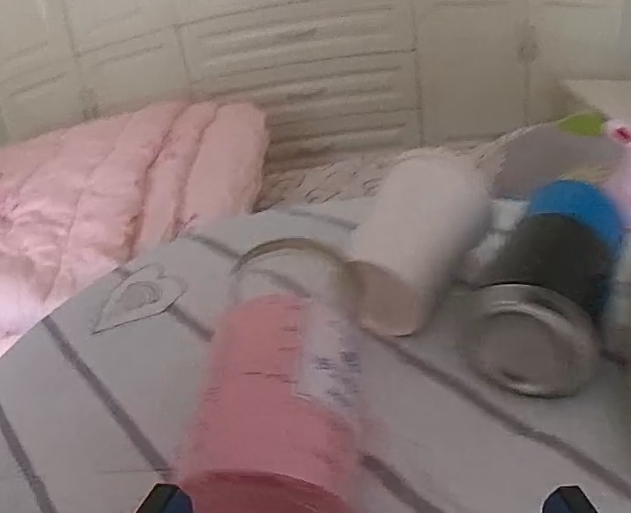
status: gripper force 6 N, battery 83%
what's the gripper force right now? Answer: 6 N
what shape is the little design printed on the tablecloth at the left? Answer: a heart
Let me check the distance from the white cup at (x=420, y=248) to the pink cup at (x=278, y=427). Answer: 5.3 inches.
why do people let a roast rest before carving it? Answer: resting helps the meat hold on to its juices when you cut it.
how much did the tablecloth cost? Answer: can't tell from the photo
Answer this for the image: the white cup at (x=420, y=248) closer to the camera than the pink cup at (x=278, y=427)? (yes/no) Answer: No.
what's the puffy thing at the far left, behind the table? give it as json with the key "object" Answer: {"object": "pink quilt"}
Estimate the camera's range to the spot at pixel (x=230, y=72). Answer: 72.7 inches.
